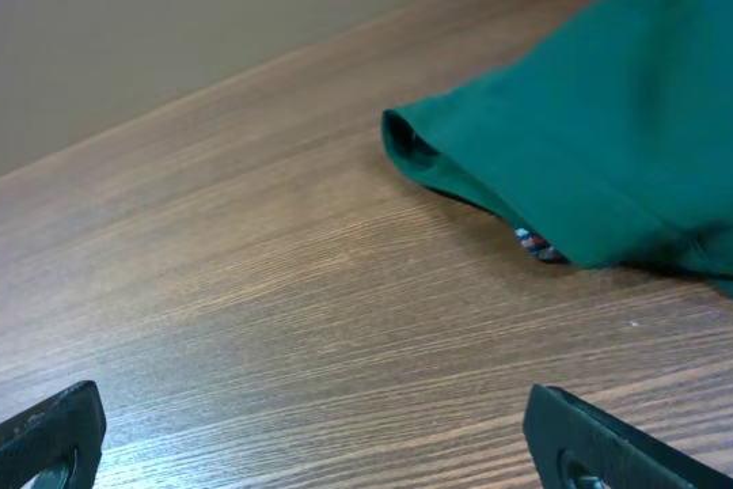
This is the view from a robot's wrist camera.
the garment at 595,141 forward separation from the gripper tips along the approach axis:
15.5 centimeters
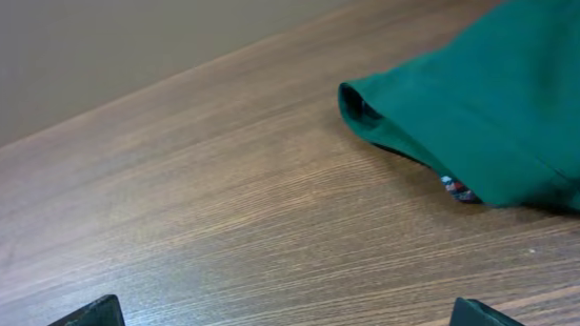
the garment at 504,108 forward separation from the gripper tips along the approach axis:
15.5 centimeters
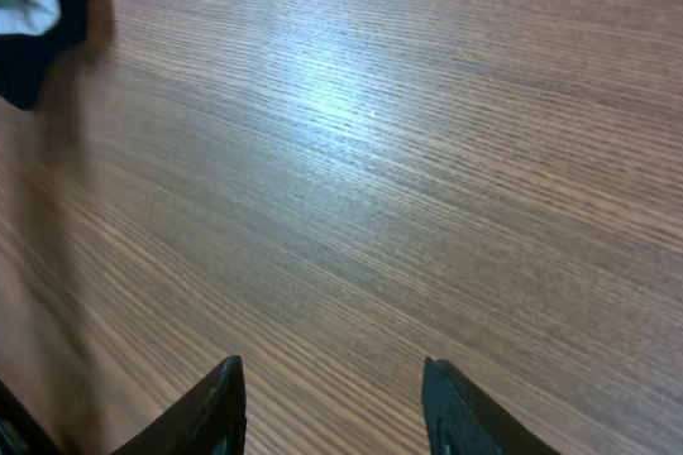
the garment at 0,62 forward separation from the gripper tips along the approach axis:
31.8 centimeters
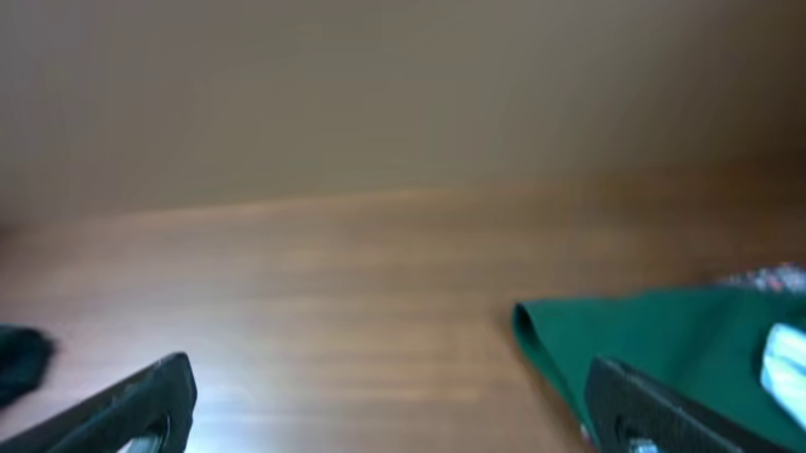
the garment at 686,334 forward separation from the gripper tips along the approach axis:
22.7 centimeters
